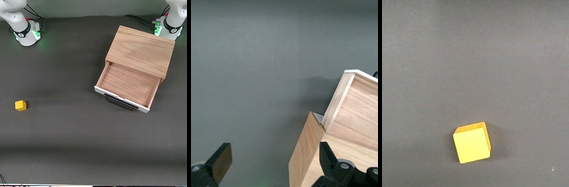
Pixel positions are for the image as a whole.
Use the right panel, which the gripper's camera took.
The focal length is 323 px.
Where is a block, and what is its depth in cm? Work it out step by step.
Pixel: (472, 142)
Endpoints: (454, 146), (490, 139)
Size in pixels = sqrt((490 - 454)^2 + (146 - 139)^2) = 37 px
Real size ≈ 5.9 cm
Distance from the camera = focal length * real size / size in pixels = 323 * 5.9 / 37 = 51.5 cm
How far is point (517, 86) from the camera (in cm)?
55.3
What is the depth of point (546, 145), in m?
0.564
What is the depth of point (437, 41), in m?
0.543
